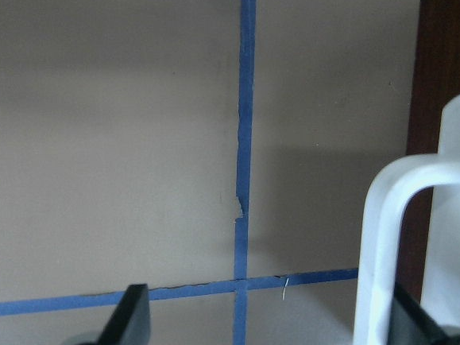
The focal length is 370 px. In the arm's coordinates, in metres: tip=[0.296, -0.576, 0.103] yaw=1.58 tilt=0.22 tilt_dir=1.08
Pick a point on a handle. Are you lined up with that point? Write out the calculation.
Handle: at (388, 226)
Going straight down, the gripper lands at: (219, 208)
Gap right in the picture ~ 0.049 m
Gap up in the picture ~ 0.031 m, ignoring height (the point only appears below the landing spot because of the viewpoint)
Picture right, in the arm's axes = (cos(yaw), sin(yaw)) = (cos(1.58), sin(1.58)) = (-0.009, 1.000)
Picture up, in the arm's axes = (-sin(yaw), cos(yaw)) = (-1.000, -0.009)
Move = gap right * picture right + gap up * picture up = 0.049 * (-0.009, 1.000) + 0.031 * (-1.000, -0.009) = (-0.031, 0.049) m
Goal = tip + move = (0.296, -0.576) + (-0.031, 0.049) = (0.265, -0.527) m
Length of the move = sqrt((-0.031)**2 + 0.049**2) = 0.058 m
Lined up (within 0.02 m)? 0.058 >= 0.02, so no
